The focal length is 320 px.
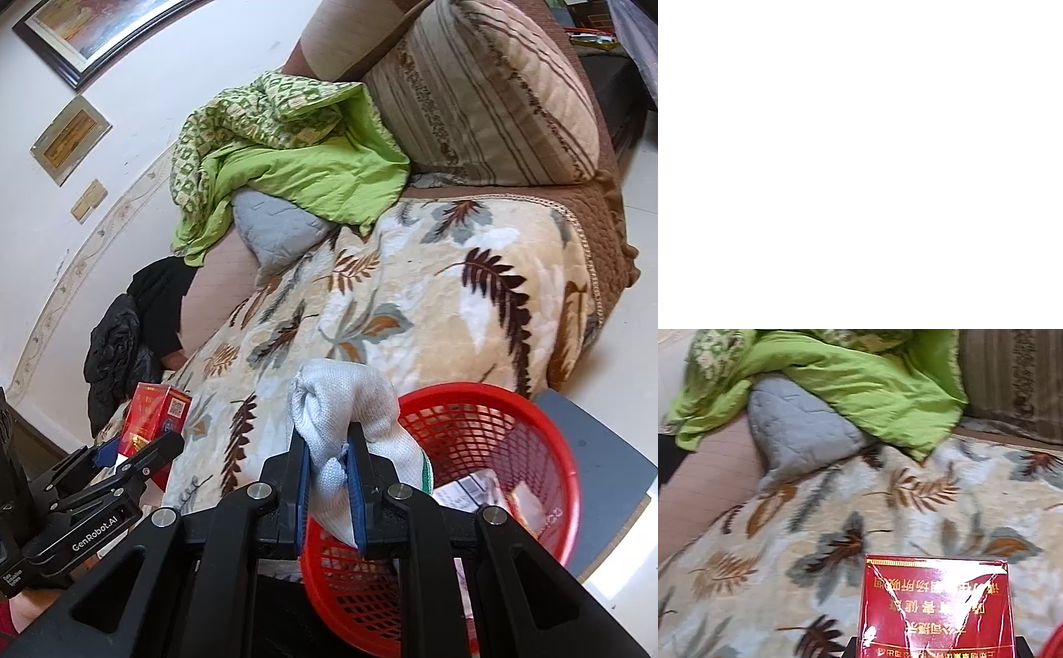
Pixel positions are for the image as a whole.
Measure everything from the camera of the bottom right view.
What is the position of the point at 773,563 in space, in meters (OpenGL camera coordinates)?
(-0.129, -0.094, -0.448)

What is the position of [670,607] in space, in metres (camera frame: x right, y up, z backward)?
(-0.335, -0.164, -0.453)

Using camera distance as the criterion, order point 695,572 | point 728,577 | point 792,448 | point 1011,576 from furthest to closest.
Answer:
1. point 792,448
2. point 695,572
3. point 728,577
4. point 1011,576

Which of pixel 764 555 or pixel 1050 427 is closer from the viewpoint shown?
pixel 764 555

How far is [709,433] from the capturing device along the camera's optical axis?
2.498 ft

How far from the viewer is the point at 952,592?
0.343ft

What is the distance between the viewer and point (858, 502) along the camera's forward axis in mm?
529

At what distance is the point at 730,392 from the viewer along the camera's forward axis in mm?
759

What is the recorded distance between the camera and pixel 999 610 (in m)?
0.097

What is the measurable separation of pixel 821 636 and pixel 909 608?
232 millimetres

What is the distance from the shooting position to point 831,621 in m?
0.318

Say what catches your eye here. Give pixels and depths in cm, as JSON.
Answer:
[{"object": "leaf-patterned blanket", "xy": [741, 579], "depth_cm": 45.2}]

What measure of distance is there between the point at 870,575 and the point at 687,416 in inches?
32.45

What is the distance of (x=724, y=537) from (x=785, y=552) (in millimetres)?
230

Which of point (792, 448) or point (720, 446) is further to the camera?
point (720, 446)

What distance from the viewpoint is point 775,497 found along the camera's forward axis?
67.3cm

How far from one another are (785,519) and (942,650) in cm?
49.2

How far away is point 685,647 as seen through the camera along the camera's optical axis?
1.180ft
